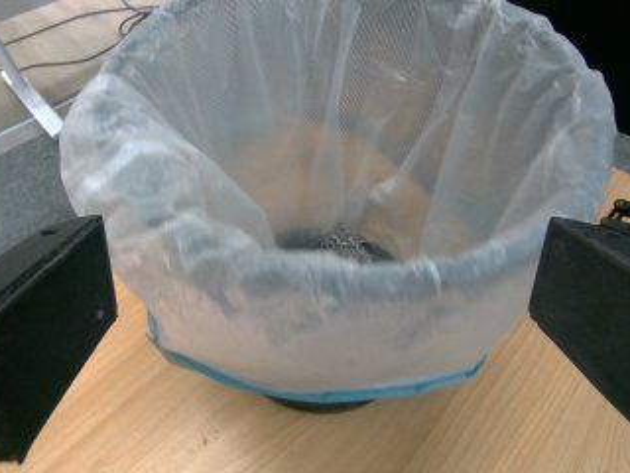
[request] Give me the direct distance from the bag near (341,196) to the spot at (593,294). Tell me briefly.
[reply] The bag near (341,196) and the spot at (593,294) sit about 31.9 centimeters from each other.
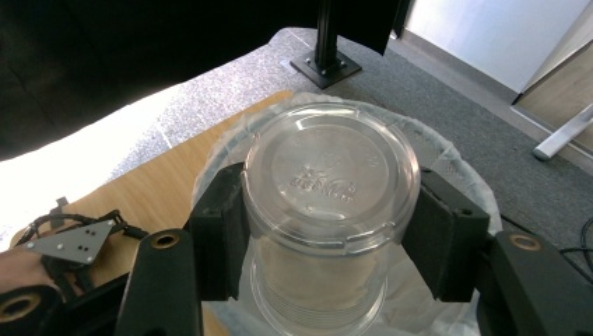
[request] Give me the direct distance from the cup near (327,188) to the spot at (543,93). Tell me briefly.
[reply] The cup near (327,188) and the spot at (543,93) sit about 204.0 centimeters from each other.
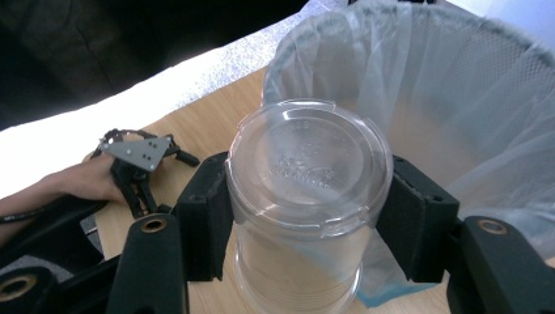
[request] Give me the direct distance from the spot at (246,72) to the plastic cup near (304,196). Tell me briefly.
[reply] The spot at (246,72) and the plastic cup near (304,196) sit about 161.1 centimeters from each other.
